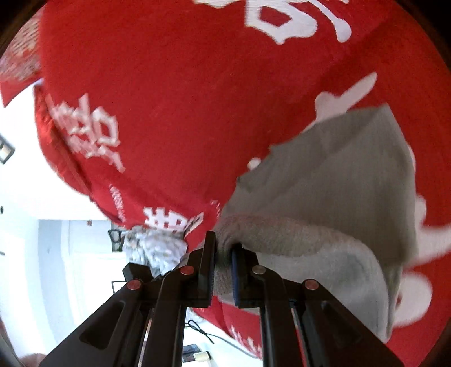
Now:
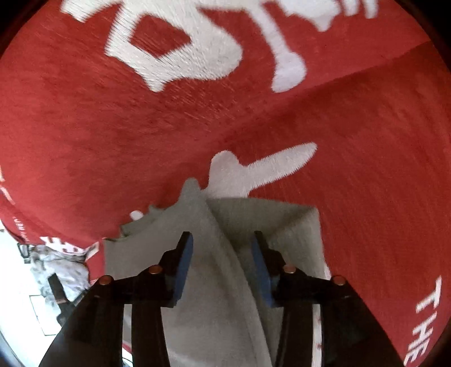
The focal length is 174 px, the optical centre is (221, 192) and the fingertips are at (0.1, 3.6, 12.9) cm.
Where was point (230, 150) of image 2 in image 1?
[326, 90]
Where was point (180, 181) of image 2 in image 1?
[294, 122]
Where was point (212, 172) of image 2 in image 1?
[317, 108]
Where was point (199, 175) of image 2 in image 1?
[308, 114]
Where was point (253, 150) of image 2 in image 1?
[341, 86]
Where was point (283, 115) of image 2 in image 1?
[350, 58]
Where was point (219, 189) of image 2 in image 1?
[325, 117]
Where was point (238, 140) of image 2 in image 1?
[328, 82]
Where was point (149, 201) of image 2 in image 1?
[268, 144]
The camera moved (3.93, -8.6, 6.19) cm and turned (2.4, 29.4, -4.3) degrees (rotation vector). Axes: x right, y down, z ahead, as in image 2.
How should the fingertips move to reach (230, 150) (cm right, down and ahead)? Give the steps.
Same point in image 1: (326, 90)
Lens distortion: too large to triangulate
Depth by eye ≈ 18.3 cm
Right of the camera = (x − centre x) × depth ÷ focal length = (230 − 221) × 18.3 ÷ 174 = 0.9 cm
Down from the camera = (y − centre y) × depth ÷ focal length = (150 − 192) × 18.3 ÷ 174 = -4.4 cm
Offset = (right, down, depth) − fingertips = (0.9, -4.4, 18.3) − (0.1, 3.6, 12.9) = (0.8, -8.0, 5.4) cm
If I closed now, would that point be between the fingertips? no
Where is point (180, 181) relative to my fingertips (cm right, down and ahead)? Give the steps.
Same point in image 1: (294, 122)
Lens distortion: too large to triangulate
Depth by eye ≈ 21.8 cm
Right of the camera = (x − centre x) × depth ÷ focal length = (180 − 221) × 21.8 ÷ 174 = -5.1 cm
Down from the camera = (y − centre y) × depth ÷ focal length = (181 − 192) × 21.8 ÷ 174 = -1.4 cm
Offset = (right, down, depth) − fingertips = (-5.1, -1.4, 21.8) − (0.1, 3.6, 12.9) = (-5.2, -5.0, 8.9) cm
If I closed now, would that point be between the fingertips? no
